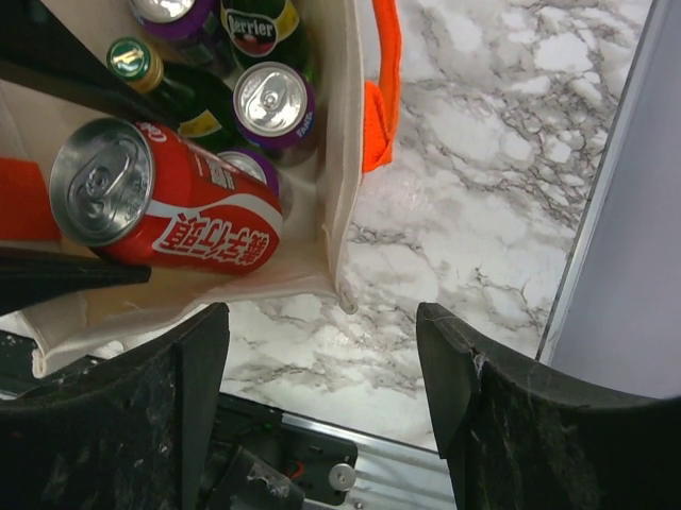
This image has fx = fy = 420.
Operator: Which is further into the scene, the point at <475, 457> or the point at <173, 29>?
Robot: The point at <173, 29>
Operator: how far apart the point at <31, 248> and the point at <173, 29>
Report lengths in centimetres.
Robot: 21 centimetres
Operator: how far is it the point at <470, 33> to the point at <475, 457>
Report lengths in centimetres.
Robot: 43 centimetres
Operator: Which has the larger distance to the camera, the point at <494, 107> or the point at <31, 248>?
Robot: The point at <494, 107>
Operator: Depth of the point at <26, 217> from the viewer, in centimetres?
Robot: 19 centimetres
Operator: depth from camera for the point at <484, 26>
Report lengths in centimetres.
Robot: 42 centimetres
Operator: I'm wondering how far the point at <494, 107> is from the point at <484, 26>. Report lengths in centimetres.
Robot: 8 centimetres
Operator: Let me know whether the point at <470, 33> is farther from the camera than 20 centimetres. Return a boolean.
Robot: True
